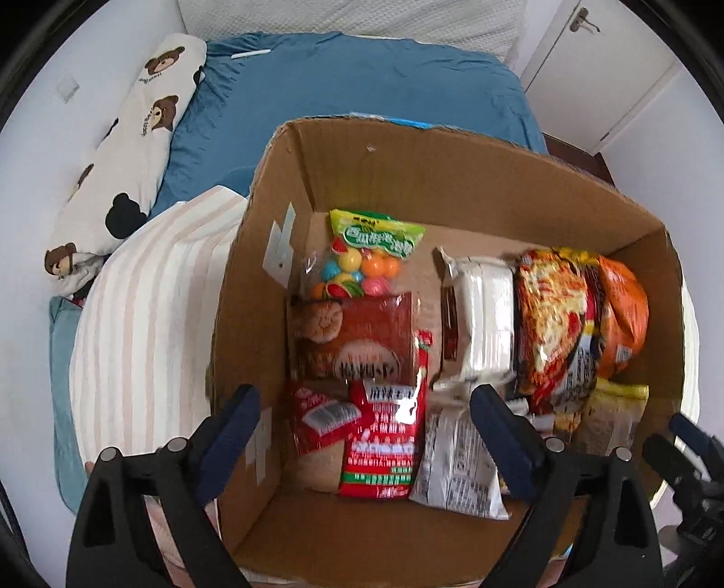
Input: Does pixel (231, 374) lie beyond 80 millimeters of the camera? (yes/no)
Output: yes
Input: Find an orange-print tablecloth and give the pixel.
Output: I can't see the orange-print tablecloth here.
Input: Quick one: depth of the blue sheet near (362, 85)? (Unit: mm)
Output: 799 millimeters
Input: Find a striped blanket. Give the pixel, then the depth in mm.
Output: (150, 294), 193 millimeters
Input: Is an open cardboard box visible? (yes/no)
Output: yes
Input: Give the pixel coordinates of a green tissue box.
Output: No green tissue box in view, so I can't say.
